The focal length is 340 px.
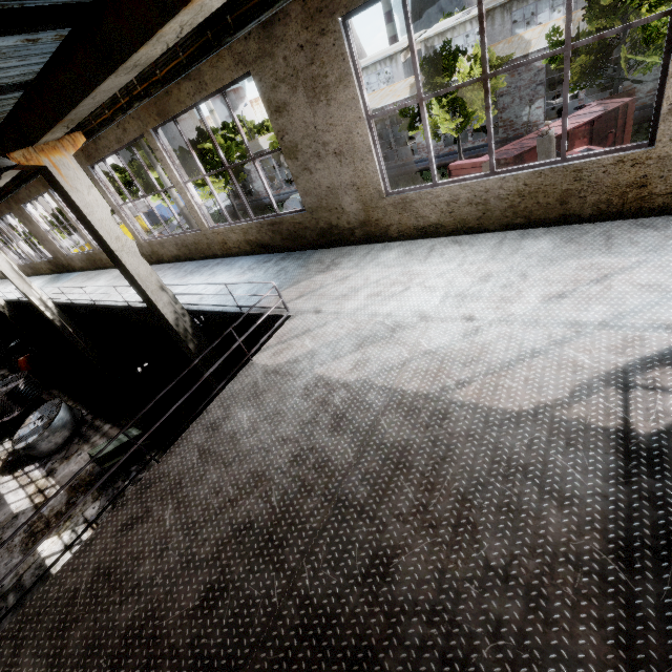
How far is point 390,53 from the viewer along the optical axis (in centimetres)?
4078

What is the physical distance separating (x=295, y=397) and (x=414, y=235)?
4128 mm

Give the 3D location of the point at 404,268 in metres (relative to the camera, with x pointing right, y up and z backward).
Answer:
(1.21, 1.19, -5.90)

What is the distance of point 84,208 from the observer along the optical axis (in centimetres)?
613

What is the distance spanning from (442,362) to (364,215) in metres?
4.10

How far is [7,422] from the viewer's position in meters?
14.5

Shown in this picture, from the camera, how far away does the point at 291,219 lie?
25.9 ft

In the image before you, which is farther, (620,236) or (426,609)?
(620,236)

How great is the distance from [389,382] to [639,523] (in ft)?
7.56

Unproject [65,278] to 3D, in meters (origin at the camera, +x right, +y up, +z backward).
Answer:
(-13.96, 2.95, -17.34)

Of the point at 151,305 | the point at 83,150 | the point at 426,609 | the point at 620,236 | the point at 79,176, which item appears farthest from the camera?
the point at 83,150

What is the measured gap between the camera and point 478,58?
663 inches

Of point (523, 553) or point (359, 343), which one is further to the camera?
point (359, 343)

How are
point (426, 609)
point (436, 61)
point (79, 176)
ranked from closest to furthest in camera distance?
1. point (426, 609)
2. point (79, 176)
3. point (436, 61)

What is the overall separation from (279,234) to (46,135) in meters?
4.47

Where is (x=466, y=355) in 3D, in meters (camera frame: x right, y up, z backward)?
(1.49, -0.22, -3.83)

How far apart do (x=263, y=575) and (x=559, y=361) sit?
3350 mm

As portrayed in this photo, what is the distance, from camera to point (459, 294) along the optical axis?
477cm

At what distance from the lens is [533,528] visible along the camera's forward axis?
237 centimetres

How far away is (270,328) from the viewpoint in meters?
11.6

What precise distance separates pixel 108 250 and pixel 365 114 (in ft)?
18.0

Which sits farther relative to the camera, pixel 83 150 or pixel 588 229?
pixel 83 150

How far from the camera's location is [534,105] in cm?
2078
